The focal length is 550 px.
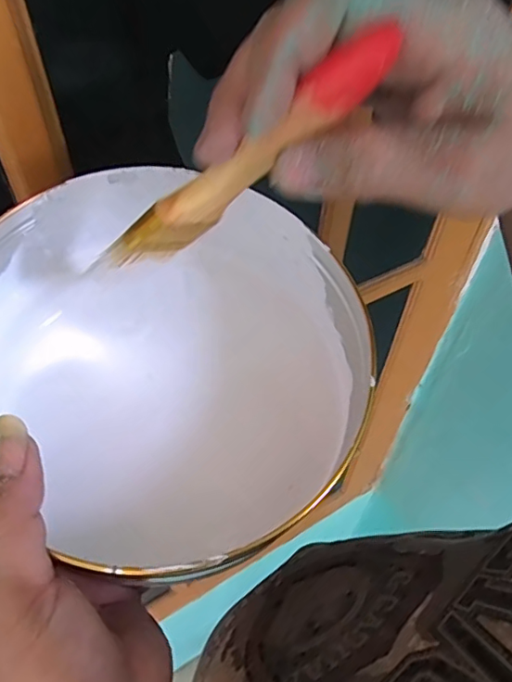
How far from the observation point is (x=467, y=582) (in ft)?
0.72

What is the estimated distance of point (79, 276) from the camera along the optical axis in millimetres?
312

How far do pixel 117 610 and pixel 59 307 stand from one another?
15.9 cm

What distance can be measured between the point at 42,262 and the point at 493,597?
26.3 cm

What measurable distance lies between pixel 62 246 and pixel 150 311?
58 mm

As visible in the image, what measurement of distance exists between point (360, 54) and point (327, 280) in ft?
0.47

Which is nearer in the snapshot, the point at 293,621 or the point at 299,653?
the point at 299,653

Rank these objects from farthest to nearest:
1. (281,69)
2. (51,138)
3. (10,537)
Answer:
(51,138)
(10,537)
(281,69)

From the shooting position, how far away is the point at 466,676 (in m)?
0.18

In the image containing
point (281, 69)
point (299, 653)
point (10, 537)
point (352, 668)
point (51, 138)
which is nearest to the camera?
point (281, 69)

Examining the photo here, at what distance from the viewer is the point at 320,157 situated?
0.17 metres

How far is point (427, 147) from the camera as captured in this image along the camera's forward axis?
0.546ft

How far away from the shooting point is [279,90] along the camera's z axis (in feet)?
0.50

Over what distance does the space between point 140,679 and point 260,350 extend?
0.531ft

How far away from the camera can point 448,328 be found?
73.7 cm

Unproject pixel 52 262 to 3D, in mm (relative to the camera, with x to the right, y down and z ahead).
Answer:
(-112, -43, 299)

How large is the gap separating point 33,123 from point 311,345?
181mm

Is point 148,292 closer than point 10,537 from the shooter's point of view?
No

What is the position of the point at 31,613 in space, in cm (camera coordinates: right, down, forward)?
(-7.3, 8.9, 17.7)

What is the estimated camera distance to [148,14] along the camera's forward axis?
0.55 metres

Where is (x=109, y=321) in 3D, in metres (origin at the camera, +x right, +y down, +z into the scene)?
(-0.081, -0.011, 0.302)

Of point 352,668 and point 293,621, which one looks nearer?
point 352,668

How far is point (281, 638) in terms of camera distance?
268mm
